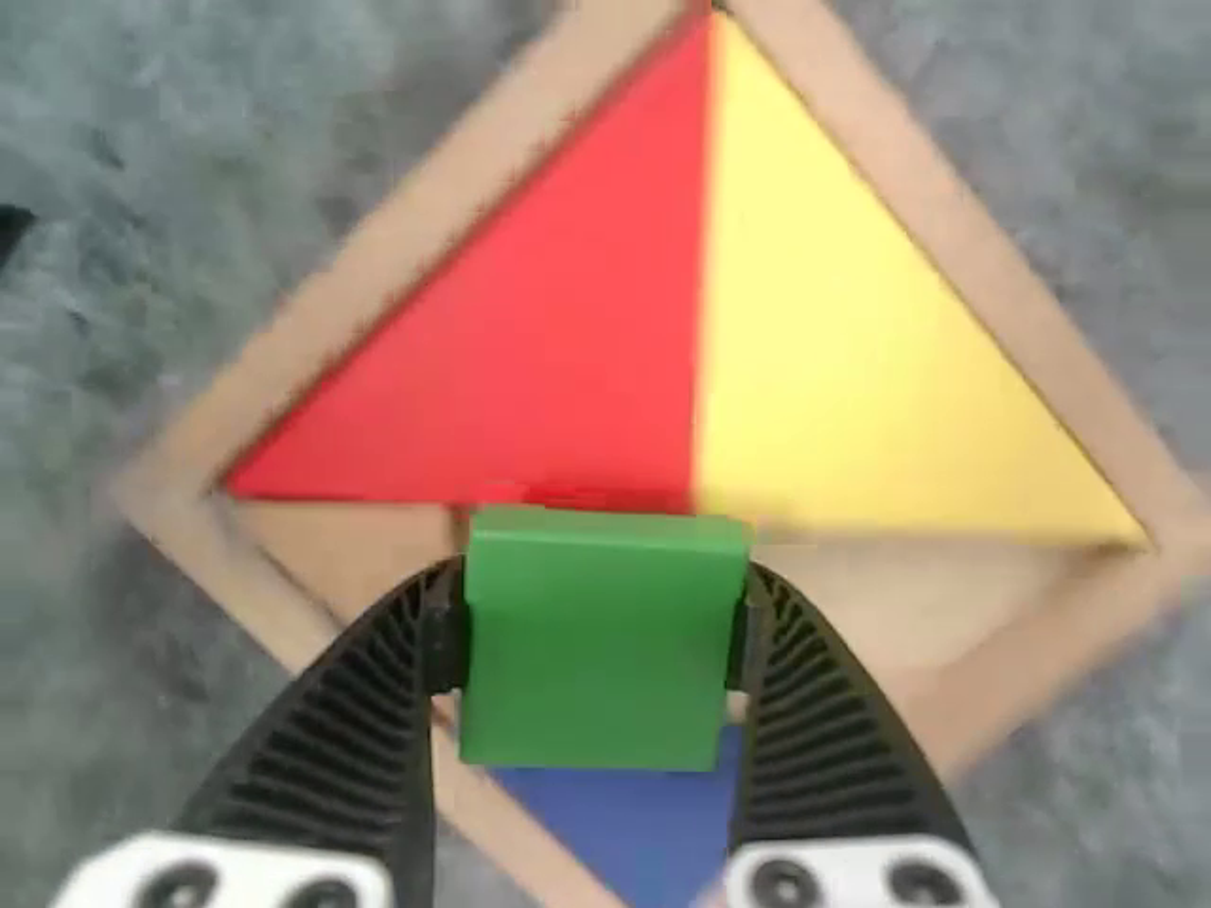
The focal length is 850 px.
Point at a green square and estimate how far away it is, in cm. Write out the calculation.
Position in the image: (596, 646)
Opposite edges: (469, 635), (730, 647)
Size in the image = √((730 - 469)² + (647 - 635)²) = 261 px
Physical size ≈ 3.4 cm
Depth = focal length × physical size / size in the image = 850 × 3.4 / 261 = 11.1 cm
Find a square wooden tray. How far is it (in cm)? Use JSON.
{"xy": [381, 248], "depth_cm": 12.3}
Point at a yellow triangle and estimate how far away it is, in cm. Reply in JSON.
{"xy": [852, 362], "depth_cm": 12.7}
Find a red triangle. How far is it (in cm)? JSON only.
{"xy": [532, 362], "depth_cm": 12.5}
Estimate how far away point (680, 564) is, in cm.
10.8
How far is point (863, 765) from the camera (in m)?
0.09
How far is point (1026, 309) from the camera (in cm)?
12.7
